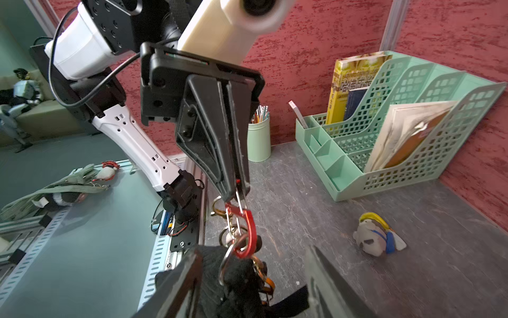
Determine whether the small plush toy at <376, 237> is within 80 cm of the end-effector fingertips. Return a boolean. true
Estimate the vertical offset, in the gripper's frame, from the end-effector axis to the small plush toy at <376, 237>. down 22.9 cm
